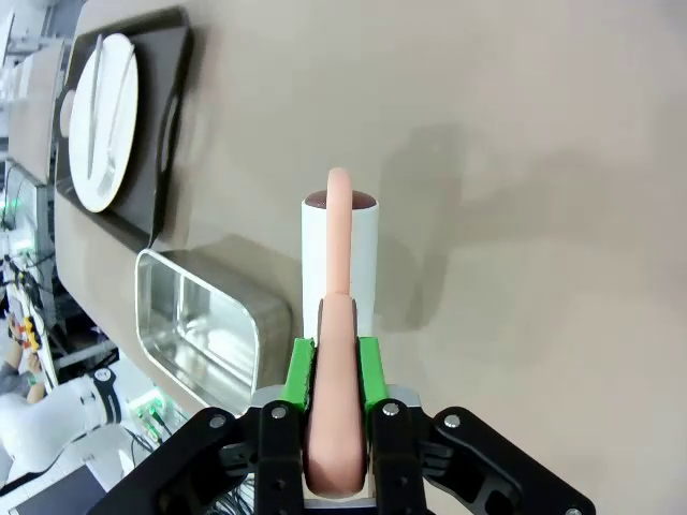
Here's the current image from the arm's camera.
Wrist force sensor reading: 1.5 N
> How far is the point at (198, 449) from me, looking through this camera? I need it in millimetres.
87 millimetres
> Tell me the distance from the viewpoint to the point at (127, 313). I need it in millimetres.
517 millimetres
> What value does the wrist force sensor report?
The wrist force sensor reports 1.5 N.
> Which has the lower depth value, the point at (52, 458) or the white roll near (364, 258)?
the white roll near (364, 258)
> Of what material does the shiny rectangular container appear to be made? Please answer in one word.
Metal
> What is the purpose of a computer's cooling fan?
A cooling fan moves air through the computer to prevent its components from overheating.
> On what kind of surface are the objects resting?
A plain beige tabletop
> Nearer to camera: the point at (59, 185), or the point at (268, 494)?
the point at (268, 494)
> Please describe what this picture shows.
A gripper with green pads holds a pink-handled object near a white cylinder on a table, with a metal container and a dark tray carrying a white plate to the left.
